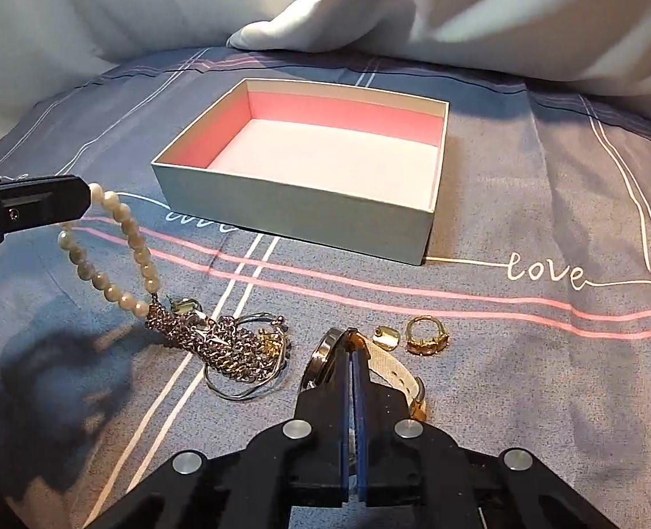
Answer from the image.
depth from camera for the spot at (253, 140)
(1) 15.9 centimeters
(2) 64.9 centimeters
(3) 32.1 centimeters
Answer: (3) 32.1 centimeters
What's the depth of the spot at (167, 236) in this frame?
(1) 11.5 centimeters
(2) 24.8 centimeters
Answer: (2) 24.8 centimeters
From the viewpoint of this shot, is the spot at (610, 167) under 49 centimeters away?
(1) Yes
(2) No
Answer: (1) Yes
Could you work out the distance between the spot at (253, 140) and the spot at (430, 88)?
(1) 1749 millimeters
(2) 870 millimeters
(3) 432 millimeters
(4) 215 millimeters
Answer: (4) 215 millimeters
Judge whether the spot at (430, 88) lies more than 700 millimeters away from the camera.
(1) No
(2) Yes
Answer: (1) No
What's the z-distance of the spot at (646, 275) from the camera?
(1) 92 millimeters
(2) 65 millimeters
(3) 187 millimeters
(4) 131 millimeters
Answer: (3) 187 millimeters
